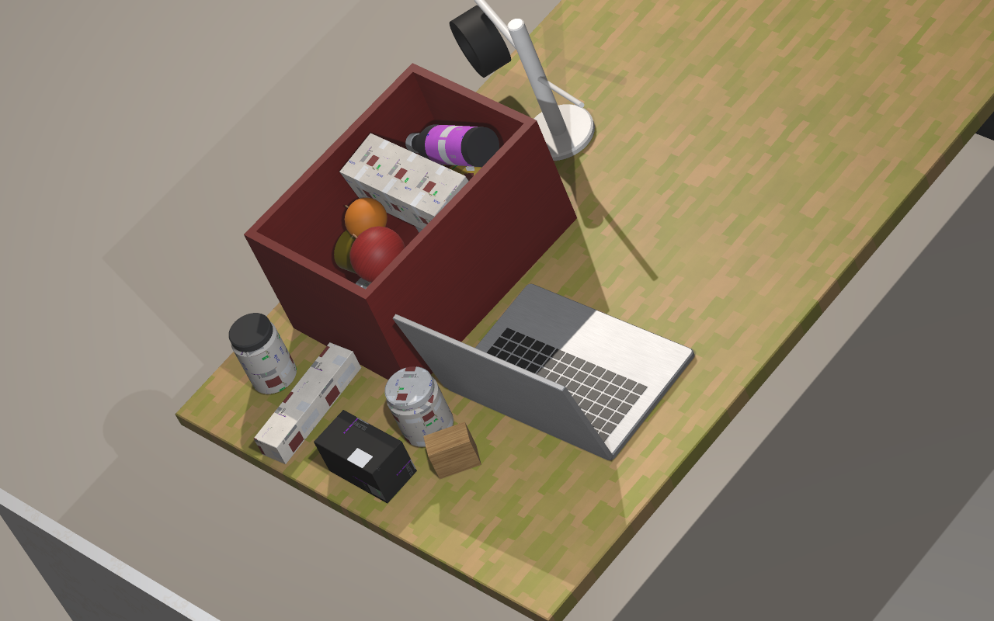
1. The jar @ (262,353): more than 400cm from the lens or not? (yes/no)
Yes
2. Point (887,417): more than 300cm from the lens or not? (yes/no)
Yes
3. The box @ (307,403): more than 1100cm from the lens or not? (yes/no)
No
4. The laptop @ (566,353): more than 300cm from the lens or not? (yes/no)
Yes
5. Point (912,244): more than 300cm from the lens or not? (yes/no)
Yes
